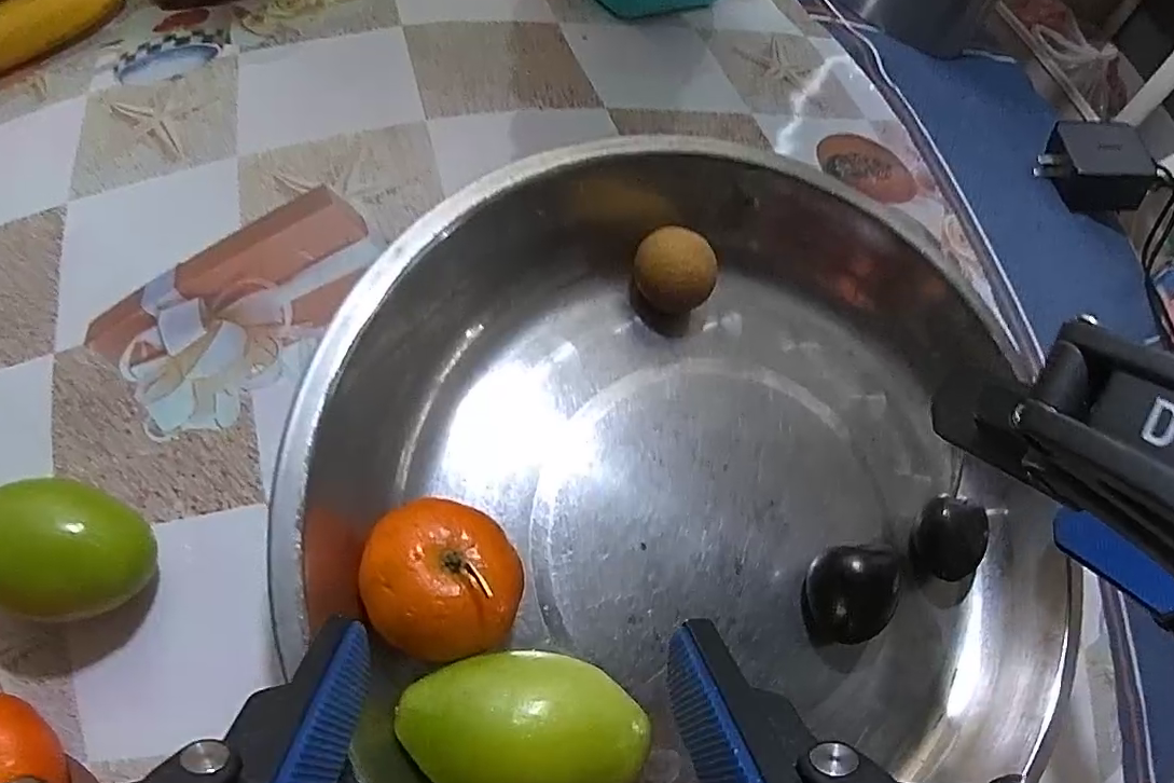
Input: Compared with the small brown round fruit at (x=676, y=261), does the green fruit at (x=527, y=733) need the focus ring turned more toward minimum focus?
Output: yes
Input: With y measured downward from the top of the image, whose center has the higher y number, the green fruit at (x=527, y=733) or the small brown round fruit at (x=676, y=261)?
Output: the green fruit
